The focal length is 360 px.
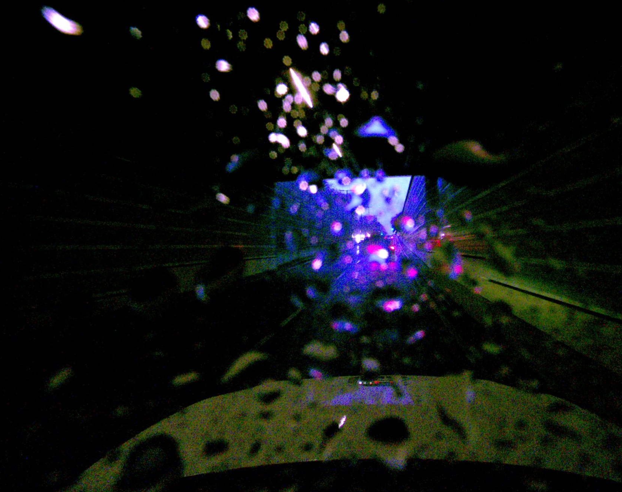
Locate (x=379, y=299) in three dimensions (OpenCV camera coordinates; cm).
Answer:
(174, 135, 914)

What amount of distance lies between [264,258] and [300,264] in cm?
430

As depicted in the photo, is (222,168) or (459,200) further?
(222,168)

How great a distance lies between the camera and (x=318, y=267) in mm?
20335

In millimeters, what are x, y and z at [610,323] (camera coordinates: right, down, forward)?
(3226, 842, 3497)

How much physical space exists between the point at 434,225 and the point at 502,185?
9783mm

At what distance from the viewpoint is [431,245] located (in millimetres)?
17576

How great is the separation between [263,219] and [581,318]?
15.6 meters

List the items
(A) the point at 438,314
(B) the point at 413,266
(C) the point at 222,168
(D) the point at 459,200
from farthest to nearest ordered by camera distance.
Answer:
(B) the point at 413,266 → (C) the point at 222,168 → (D) the point at 459,200 → (A) the point at 438,314

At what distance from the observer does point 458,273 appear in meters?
11.7

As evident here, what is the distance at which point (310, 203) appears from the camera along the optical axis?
29799 mm

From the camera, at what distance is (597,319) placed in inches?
148

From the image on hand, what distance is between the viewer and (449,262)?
13119 millimetres

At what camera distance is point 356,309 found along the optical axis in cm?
797

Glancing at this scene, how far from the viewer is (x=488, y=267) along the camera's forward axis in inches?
318

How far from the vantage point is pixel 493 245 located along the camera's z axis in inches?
301

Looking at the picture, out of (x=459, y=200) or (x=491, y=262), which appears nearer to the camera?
(x=491, y=262)

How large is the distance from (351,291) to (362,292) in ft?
1.52

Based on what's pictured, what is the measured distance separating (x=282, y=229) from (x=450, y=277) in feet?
38.6

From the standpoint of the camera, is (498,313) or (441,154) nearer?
(498,313)

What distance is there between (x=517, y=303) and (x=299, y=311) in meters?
4.42

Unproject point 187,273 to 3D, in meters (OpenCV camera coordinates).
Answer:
(-3.68, 0.81, 11.81)

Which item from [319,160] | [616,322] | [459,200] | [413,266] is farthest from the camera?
[413,266]
